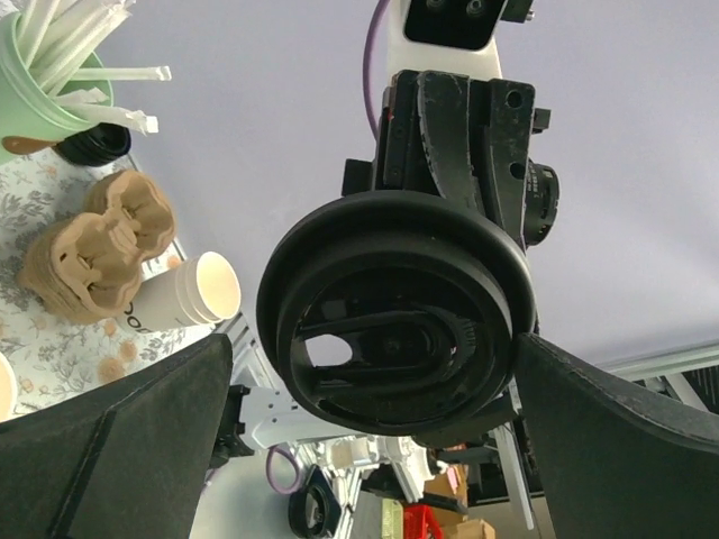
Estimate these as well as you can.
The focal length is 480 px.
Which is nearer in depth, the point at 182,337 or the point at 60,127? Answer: the point at 60,127
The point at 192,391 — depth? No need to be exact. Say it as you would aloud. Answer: twelve centimetres
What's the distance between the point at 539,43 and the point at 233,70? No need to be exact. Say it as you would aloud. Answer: forty-five centimetres
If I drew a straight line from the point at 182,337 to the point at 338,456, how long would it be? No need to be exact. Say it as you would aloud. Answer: forty-nine centimetres
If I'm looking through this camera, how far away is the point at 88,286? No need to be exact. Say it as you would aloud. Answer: fifty-seven centimetres
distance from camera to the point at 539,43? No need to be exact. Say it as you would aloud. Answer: sixty-five centimetres
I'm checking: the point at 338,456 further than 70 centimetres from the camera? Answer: yes
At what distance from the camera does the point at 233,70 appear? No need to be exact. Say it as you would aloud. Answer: seventy-five centimetres
